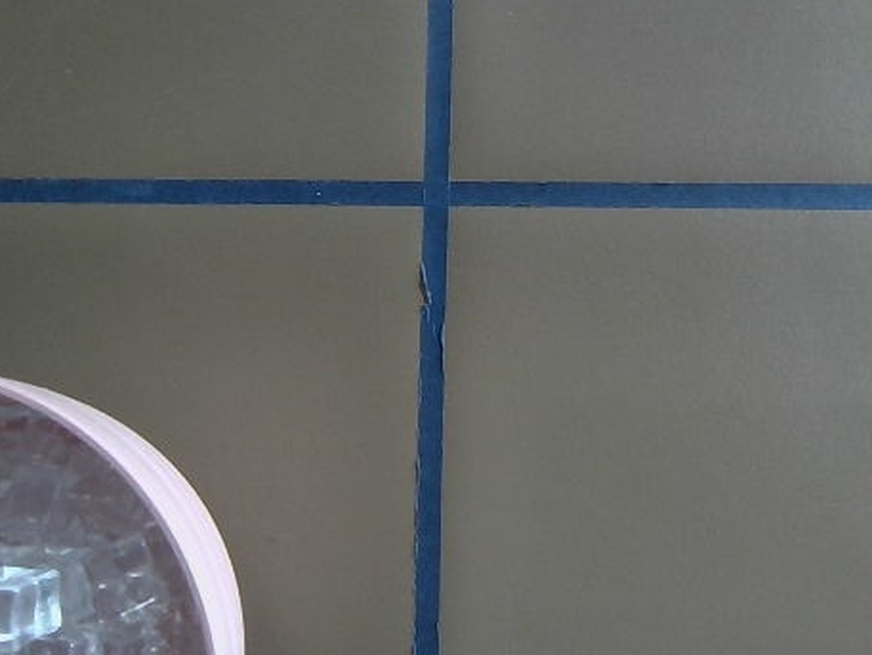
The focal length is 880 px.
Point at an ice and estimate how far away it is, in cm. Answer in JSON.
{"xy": [10, 606], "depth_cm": 29.9}
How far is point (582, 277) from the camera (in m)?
0.351
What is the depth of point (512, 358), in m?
0.351
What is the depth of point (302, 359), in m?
0.355
